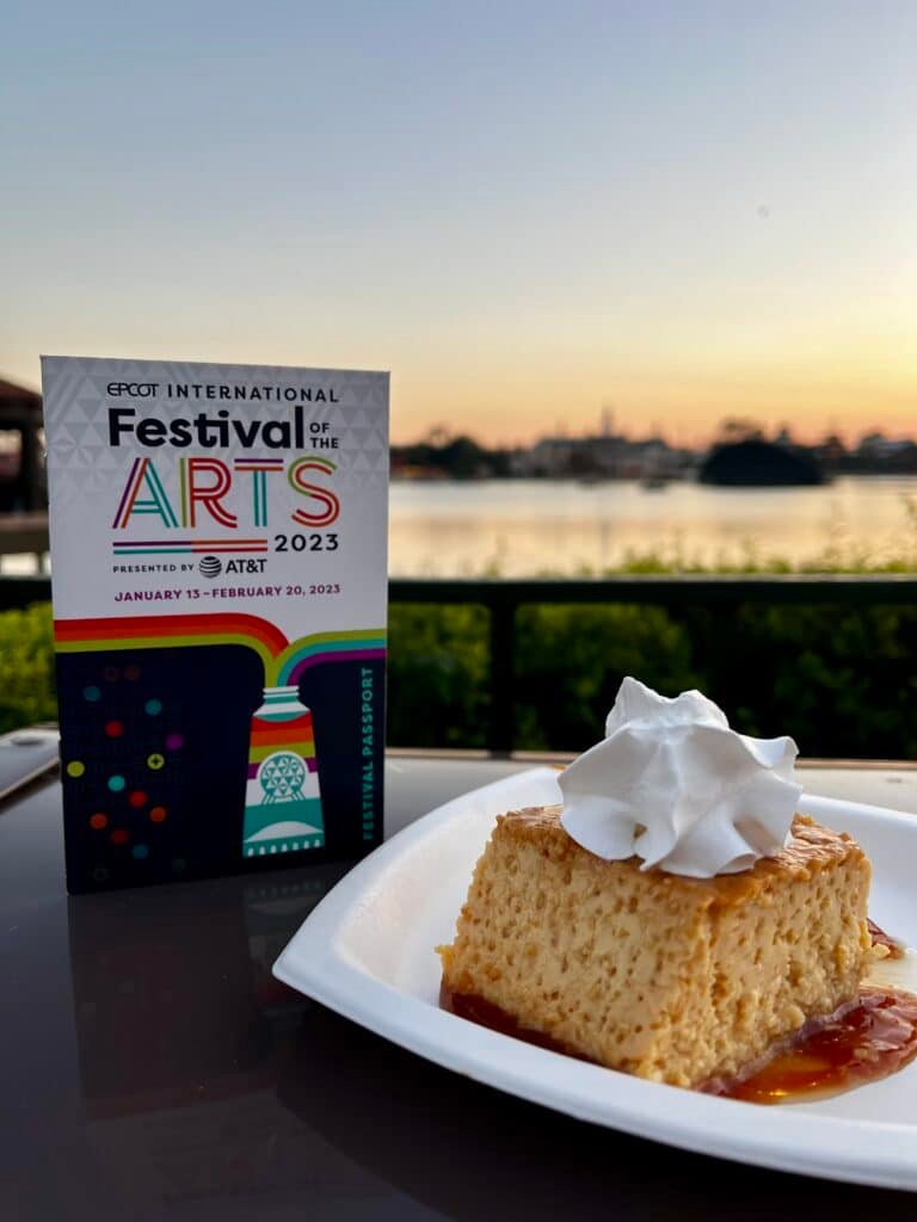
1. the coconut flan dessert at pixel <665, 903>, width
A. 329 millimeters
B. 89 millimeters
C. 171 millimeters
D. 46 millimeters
B
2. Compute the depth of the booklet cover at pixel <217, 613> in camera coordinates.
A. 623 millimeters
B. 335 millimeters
B
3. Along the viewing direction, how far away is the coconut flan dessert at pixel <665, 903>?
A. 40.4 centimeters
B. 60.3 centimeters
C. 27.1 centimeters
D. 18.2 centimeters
C
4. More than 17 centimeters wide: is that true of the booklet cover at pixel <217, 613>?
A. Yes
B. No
B
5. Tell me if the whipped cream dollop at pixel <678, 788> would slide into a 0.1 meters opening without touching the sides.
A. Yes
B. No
A
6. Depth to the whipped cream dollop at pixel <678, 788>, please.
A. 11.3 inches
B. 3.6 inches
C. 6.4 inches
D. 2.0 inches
A
